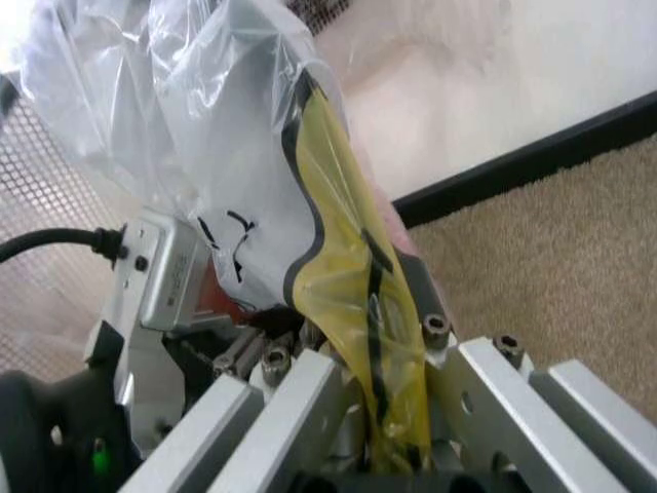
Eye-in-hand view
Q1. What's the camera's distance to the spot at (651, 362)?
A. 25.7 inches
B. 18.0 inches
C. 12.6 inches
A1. C

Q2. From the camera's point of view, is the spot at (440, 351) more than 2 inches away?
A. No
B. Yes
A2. B

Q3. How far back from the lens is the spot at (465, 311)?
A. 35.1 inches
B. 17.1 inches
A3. B

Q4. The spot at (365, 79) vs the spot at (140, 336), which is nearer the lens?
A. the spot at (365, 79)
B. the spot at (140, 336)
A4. B

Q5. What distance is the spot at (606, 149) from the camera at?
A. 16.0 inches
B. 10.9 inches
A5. A

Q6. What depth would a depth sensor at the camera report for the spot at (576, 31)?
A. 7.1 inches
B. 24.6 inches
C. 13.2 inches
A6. C

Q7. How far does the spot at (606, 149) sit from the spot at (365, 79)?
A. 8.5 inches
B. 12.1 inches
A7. B

